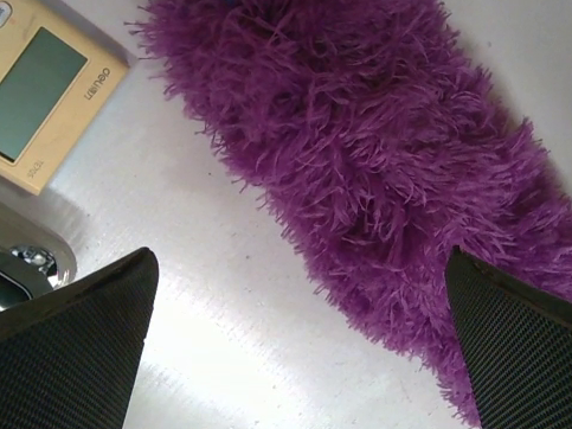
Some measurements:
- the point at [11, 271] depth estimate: 199 millimeters
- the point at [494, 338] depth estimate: 111 millimeters
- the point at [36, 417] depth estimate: 85 millimeters
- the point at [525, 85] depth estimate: 302 millimeters
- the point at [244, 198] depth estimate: 270 millimeters
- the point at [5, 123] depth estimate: 216 millimeters
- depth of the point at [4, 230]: 228 millimeters
